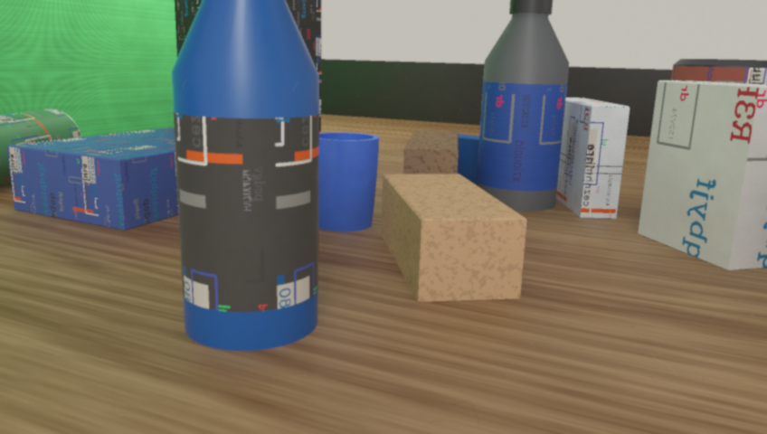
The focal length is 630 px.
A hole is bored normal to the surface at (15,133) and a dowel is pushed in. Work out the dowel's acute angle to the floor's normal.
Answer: roughly 55 deg
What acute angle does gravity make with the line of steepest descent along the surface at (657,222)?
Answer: roughly 0 deg
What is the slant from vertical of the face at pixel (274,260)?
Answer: roughly 0 deg
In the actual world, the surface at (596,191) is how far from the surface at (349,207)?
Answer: roughly 18 centimetres
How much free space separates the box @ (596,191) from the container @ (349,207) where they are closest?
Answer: roughly 14 centimetres
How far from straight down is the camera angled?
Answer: roughly 76 deg
